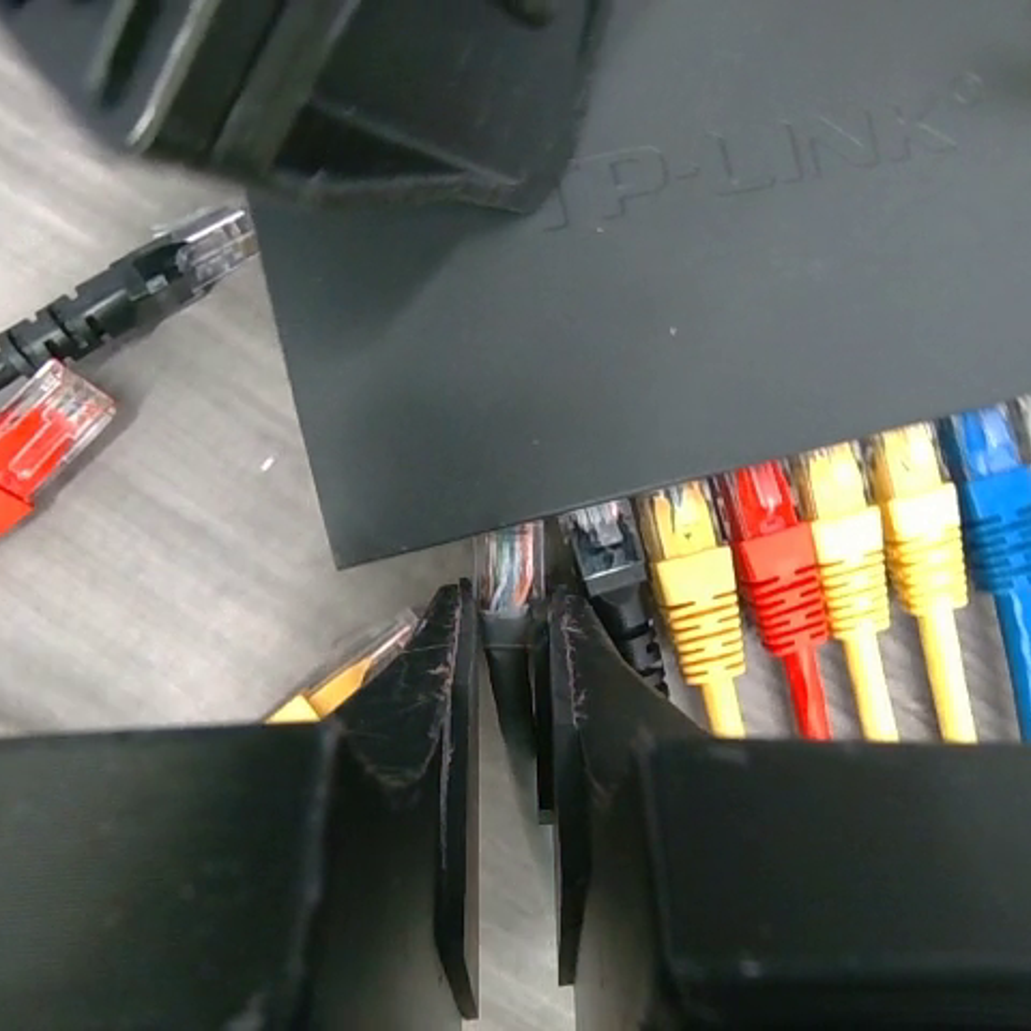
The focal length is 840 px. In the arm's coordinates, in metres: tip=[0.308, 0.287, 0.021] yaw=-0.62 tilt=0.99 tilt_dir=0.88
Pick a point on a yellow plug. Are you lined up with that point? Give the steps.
Yellow plug: at (692, 559)
Going straight down, the gripper lands at: (520, 616)
Error right in the picture ≈ 0.027 m
Error up in the picture ≈ 0.010 m
Picture right, in the arm's axes = (cos(yaw), sin(yaw)) = (cos(-0.62), sin(-0.62)) = (0.814, -0.581)
Picture up, in the arm's axes = (-sin(yaw), cos(yaw)) = (0.581, 0.814)
Move = error right · picture right + error up · picture up = 0.027 · (0.814, -0.581) + 0.010 · (0.581, 0.814) = (0.028, -0.008) m
Target = tip + move = (0.308, 0.287) + (0.028, -0.008) = (0.336, 0.279) m
Length of the move = √(0.028² + (-0.008)²) = 0.029 m
Lined up (within 0.02 m)? 0.029 ≥ 0.02, so no
